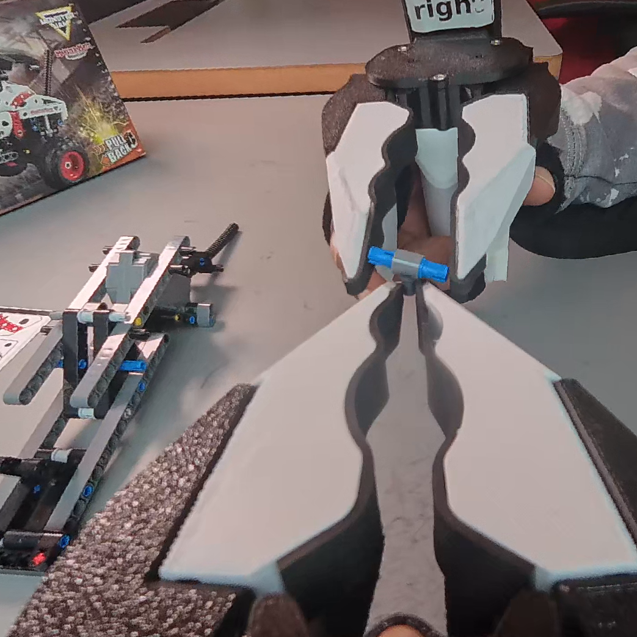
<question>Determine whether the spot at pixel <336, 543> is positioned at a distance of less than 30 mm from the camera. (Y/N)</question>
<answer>N</answer>
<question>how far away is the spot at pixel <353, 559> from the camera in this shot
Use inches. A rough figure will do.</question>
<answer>3 in</answer>
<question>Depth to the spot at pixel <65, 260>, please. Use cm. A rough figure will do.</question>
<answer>43 cm</answer>
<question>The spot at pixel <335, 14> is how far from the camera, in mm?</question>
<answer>871 mm</answer>
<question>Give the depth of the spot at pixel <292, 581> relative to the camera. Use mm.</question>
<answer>64 mm</answer>
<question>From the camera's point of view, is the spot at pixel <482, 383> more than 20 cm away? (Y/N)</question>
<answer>N</answer>
